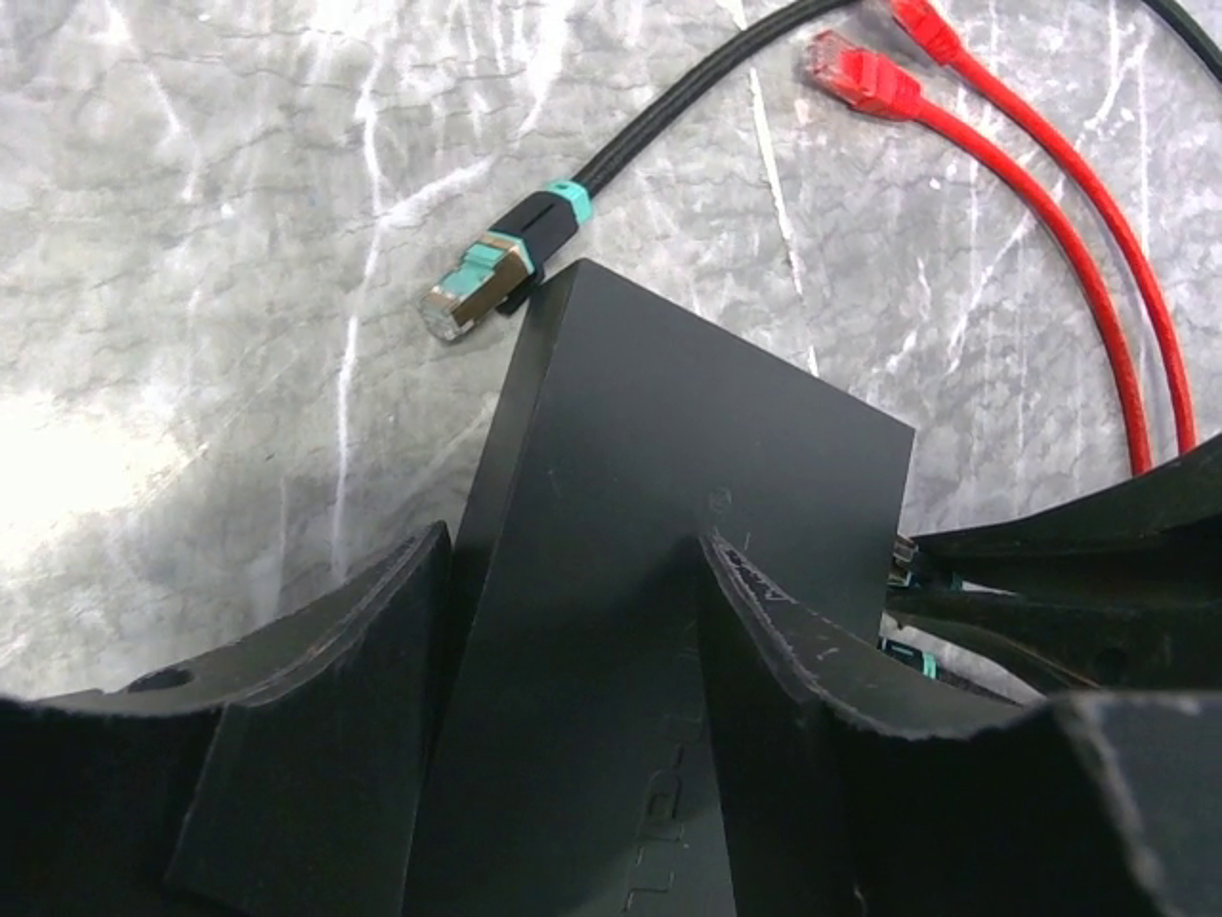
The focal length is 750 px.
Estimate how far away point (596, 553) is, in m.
0.143
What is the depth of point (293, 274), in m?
0.144
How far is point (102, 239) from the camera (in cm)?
13.0
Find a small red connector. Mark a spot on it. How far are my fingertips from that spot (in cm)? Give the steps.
Where the fingertips would meet: pixel (578, 552), depth ≈ 14.9 cm
Small red connector: pixel (863, 77), depth ≈ 21.0 cm
Forward = object depth - fingertip depth = 21.0 - 14.9 = 6.1 cm
Right of the fingertips ≈ 7.8 cm
Down from the fingertips ≈ -12.7 cm
Distance = sqrt(forward^2 + right^2 + down^2) = sqrt(6.1^2 + 7.8^2 + (-12.7)^2) = 16.1 cm
